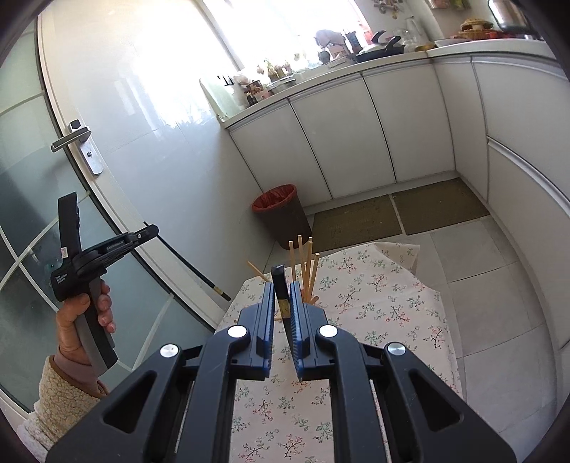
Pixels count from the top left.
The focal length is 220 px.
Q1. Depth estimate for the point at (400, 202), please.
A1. 110.2 cm

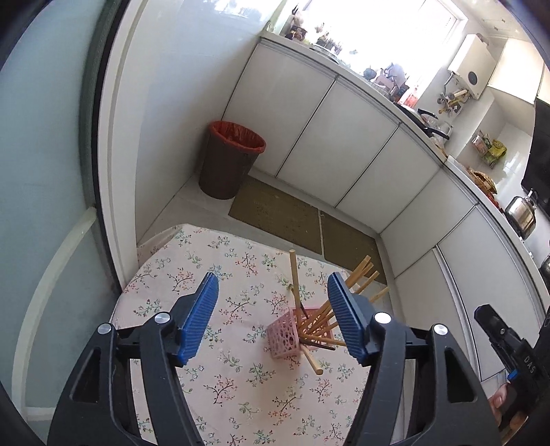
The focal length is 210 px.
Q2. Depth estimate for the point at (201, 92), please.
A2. 55.3 cm

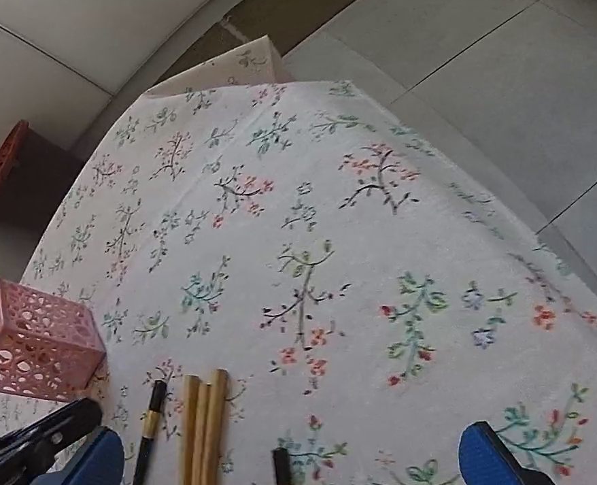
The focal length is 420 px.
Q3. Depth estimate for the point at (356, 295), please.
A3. 21.0 cm

